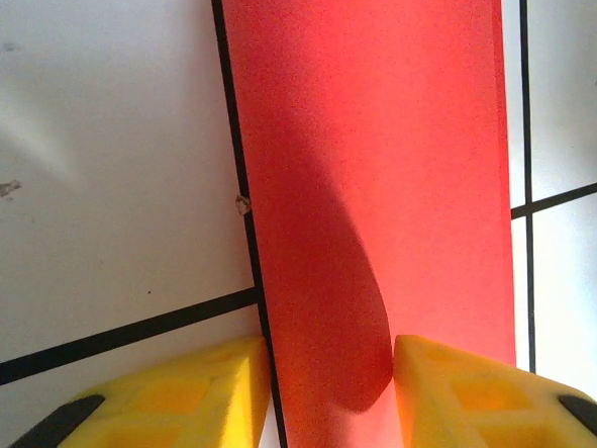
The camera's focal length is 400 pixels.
Q1. The distance from the gripper fingertips to the red sheet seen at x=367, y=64 is what, in centimeters? No need to be exact.
A1. roughly 7 centimeters

